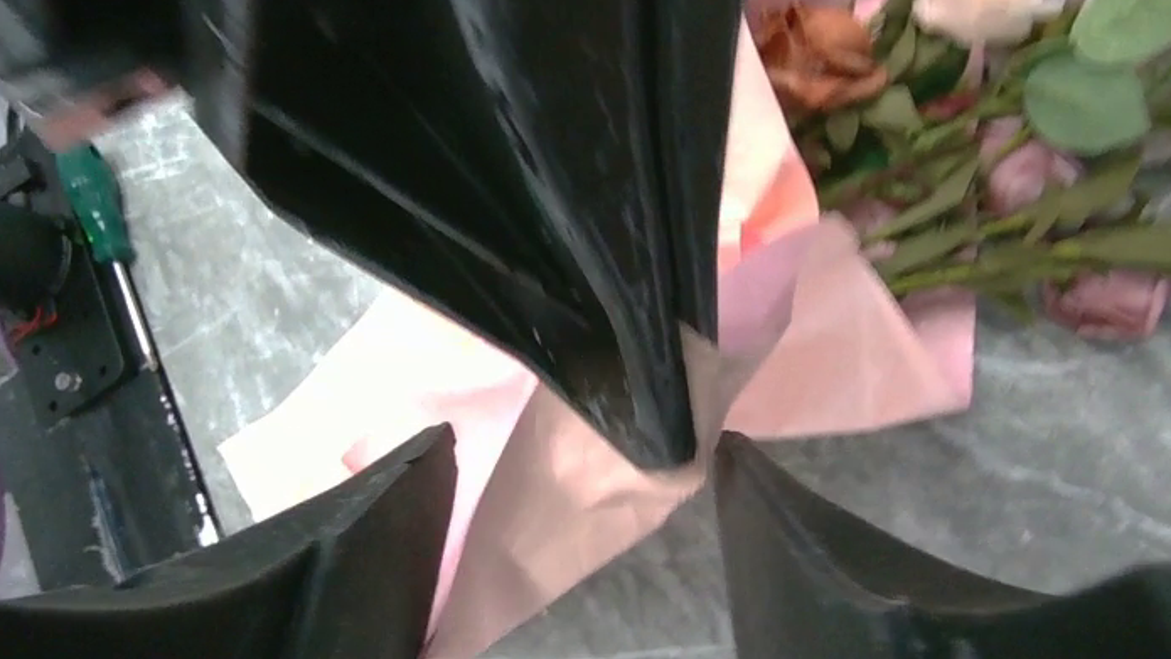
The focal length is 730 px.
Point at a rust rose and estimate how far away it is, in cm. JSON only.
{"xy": [812, 39], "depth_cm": 27.2}
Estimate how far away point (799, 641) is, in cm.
8.2
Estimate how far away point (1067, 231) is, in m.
0.278
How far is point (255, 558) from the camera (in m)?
0.080
